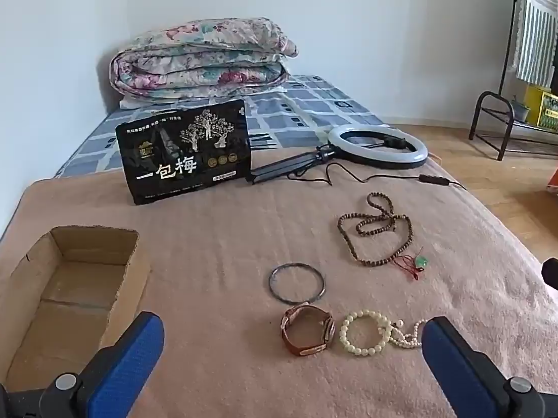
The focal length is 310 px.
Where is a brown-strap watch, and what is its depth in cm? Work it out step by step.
Location: (329, 327)
Edge pixels: (282, 338), (333, 318)
Apparent size = √((333 − 282)² + (338 − 318)²) = 55 px
Actual size ≈ 5.9 cm
Distance from the camera = focal length × actual size / apparent size = 310 × 5.9 / 55 = 33.3 cm
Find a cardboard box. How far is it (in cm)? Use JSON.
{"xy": [71, 298], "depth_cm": 32.9}
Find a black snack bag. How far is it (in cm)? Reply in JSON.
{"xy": [172, 152], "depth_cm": 50.7}
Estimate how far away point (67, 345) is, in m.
0.28
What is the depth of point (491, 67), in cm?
173.3
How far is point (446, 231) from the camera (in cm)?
47.9
